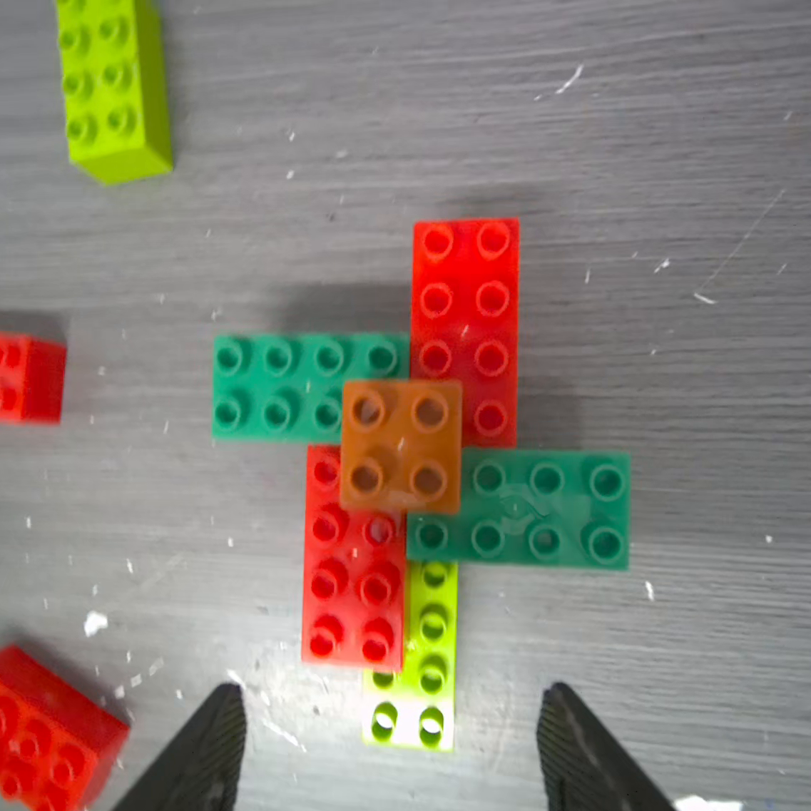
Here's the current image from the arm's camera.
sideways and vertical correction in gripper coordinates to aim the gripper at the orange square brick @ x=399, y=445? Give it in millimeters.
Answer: left by 1, up by 29
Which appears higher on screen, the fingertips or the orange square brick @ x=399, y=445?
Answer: The orange square brick @ x=399, y=445.
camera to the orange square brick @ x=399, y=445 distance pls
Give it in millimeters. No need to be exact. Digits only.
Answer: 124
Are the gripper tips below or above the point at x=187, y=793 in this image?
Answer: Above.
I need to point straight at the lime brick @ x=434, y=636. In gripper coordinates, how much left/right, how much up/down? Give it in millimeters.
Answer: right by 10, down by 38
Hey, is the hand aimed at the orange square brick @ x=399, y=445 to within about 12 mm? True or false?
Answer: False.
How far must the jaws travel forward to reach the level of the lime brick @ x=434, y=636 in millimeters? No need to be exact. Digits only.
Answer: 50
